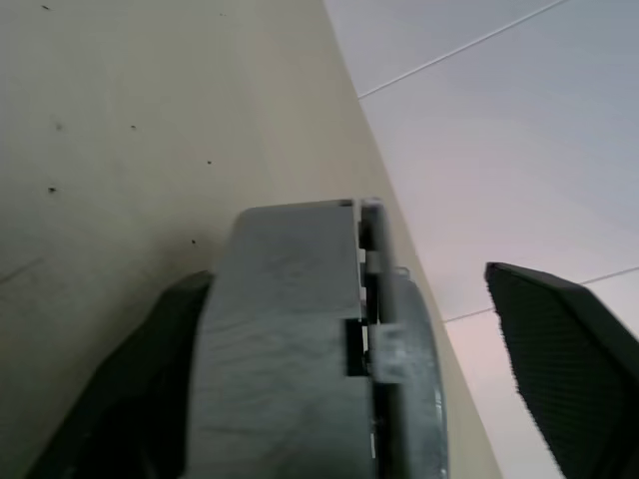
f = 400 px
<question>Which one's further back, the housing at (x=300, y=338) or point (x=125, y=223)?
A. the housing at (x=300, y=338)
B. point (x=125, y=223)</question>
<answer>B</answer>
